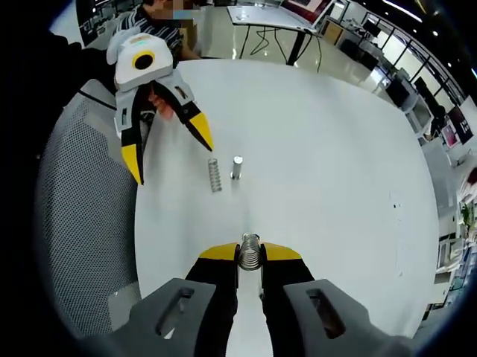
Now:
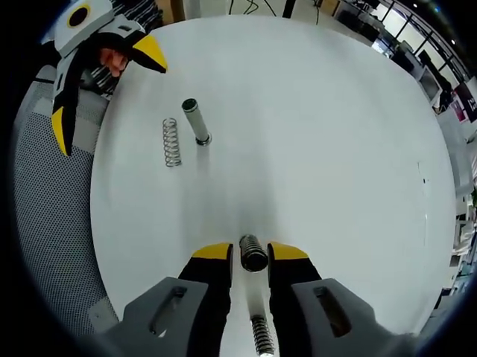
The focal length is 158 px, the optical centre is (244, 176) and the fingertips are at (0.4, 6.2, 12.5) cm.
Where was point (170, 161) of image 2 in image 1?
[214, 188]
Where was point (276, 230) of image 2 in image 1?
[278, 238]
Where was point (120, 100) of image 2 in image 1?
[163, 135]
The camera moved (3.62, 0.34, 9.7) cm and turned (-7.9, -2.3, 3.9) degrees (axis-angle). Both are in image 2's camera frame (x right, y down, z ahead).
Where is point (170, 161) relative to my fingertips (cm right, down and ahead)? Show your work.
Same point in image 1: (214, 188)
Lens distortion: too large to triangulate
Estimated depth: about 14.6 cm
Right of the camera: about -7.4 cm
Down from the camera: about -1.5 cm
From the fingertips = (right, down, depth) - fingertips = (-7.4, -1.5, 14.6) - (0.4, 6.2, 12.5) = (-7.8, -7.7, 2.1) cm
Between the fingers? no
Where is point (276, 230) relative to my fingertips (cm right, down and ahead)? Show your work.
Same point in image 1: (278, 238)
Lens distortion: too large to triangulate
Estimated depth: about 13.5 cm
Right of the camera: about 2.9 cm
Down from the camera: about 5.0 cm
From the fingertips = (right, down, depth) - fingertips = (2.9, 5.0, 13.5) - (0.4, 6.2, 12.5) = (2.5, -1.2, 1.0) cm
Between the fingers? maybe
